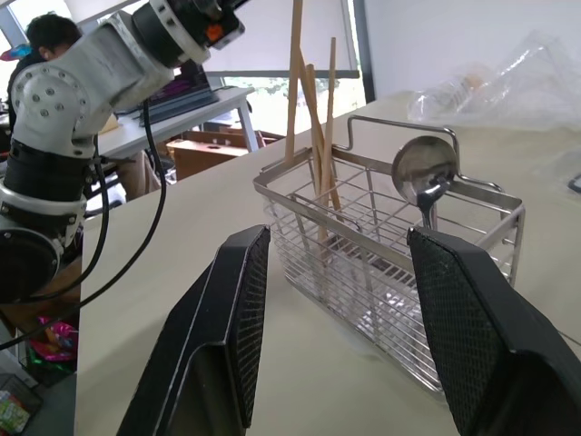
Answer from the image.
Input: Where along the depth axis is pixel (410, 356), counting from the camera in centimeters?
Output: around 28.2 centimeters
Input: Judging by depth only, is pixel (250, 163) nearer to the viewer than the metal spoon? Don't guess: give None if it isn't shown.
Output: no
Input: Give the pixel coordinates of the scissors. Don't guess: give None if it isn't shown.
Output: None
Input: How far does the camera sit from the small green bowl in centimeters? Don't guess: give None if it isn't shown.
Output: None
